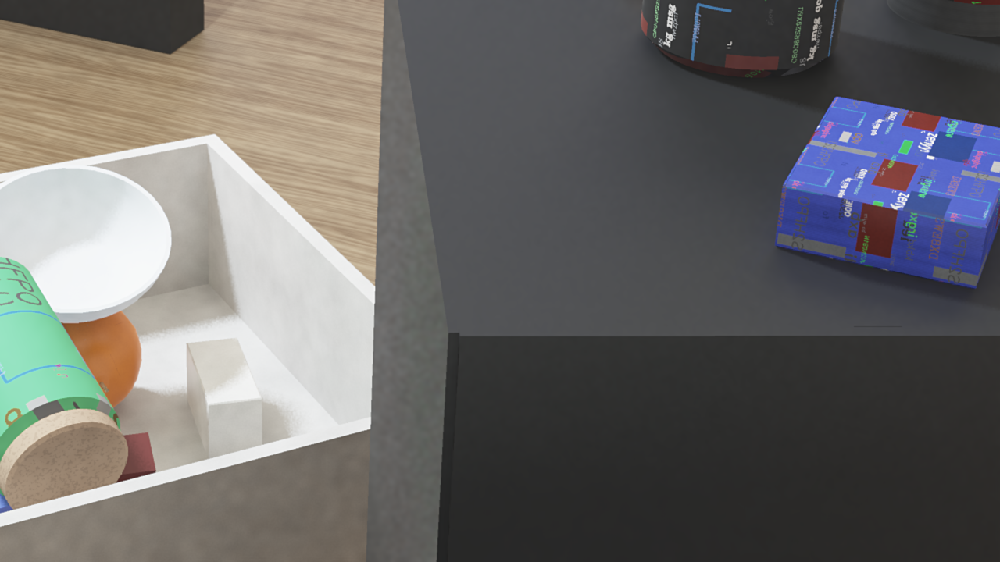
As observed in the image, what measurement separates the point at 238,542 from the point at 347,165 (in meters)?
2.699

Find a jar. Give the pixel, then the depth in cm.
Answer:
(48,403), 117.0 cm

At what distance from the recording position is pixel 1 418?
3.841 feet

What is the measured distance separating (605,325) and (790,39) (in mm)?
225

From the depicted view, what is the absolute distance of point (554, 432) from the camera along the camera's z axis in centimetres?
70.1

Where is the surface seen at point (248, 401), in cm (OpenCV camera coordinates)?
(-16.3, 7.8, 137.8)

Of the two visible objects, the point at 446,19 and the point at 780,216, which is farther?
the point at 446,19

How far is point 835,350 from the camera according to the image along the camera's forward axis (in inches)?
27.43

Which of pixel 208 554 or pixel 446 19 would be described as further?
pixel 208 554

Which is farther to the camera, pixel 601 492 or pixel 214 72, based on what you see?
pixel 214 72

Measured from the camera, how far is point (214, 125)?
4002 mm

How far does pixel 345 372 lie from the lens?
1.413 meters

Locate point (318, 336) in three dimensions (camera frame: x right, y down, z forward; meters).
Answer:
(-0.123, 0.037, 1.440)

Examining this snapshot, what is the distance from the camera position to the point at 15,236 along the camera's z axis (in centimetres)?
141.5

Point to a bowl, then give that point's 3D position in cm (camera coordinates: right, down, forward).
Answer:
(83, 237), at (-28.0, -2.9, 143.4)

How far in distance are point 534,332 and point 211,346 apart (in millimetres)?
778

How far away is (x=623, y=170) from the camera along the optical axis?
2.608ft

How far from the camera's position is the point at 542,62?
2.889ft

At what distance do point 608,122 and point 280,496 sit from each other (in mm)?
456
